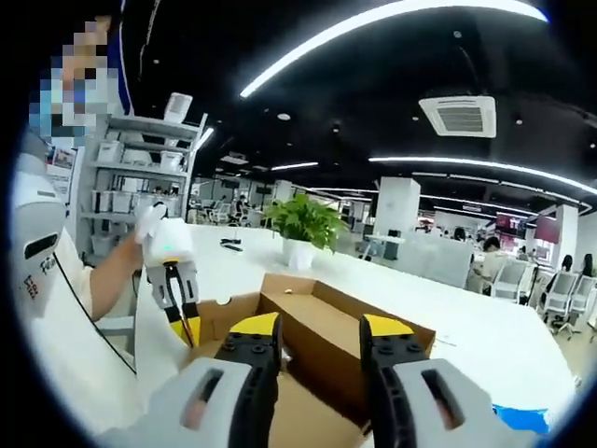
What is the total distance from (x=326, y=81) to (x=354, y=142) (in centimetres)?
176.8

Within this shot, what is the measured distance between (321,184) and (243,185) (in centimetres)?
219.6

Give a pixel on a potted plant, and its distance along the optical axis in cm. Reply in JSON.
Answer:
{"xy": [303, 229], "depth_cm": 80.8}

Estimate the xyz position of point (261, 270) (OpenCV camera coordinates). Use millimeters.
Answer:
(-212, 169, 752)

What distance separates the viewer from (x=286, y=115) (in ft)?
10.096

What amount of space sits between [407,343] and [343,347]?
19.3 centimetres

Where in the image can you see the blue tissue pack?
(522, 417)

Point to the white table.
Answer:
(485, 345)

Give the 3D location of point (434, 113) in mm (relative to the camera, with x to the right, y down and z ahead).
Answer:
(1478, -1417, 1805)

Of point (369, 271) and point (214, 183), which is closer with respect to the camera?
point (369, 271)

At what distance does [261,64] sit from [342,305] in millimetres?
2656

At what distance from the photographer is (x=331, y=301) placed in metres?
0.424

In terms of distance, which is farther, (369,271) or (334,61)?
(334,61)

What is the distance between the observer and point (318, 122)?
318.4 cm

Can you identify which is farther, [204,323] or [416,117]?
[416,117]

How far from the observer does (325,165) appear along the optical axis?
4930 mm

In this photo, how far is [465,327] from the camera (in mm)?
408

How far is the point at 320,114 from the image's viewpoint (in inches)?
114.06

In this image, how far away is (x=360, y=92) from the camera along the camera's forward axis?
213.5 centimetres

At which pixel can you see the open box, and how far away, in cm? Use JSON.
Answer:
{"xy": [326, 341], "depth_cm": 23.4}

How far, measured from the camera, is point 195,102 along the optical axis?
249.2 cm
